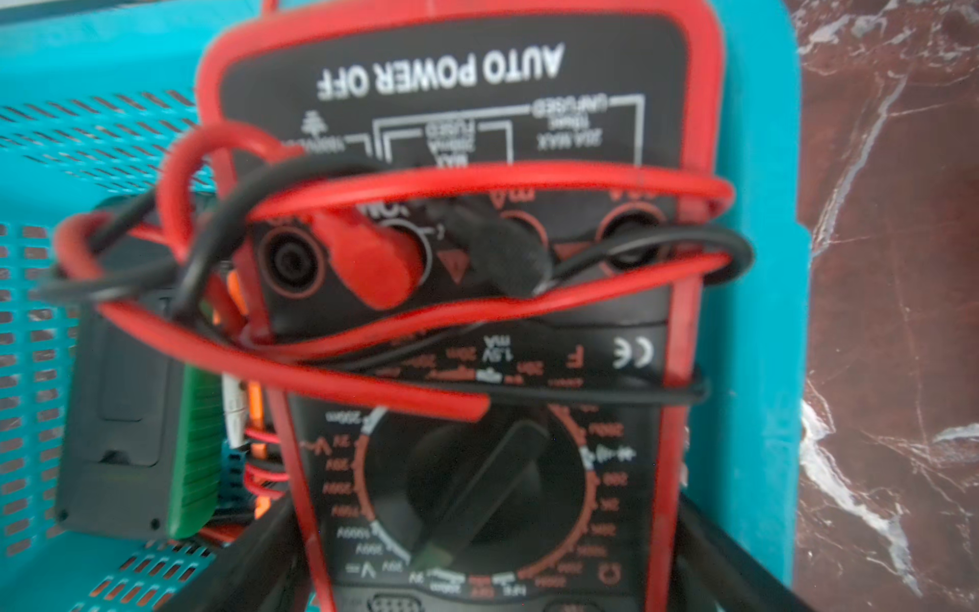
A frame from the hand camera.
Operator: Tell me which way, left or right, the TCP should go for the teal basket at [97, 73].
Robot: left
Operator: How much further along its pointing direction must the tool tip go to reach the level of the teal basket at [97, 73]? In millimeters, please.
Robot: 66
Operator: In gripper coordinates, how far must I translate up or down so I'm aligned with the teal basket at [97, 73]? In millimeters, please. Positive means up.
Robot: 100
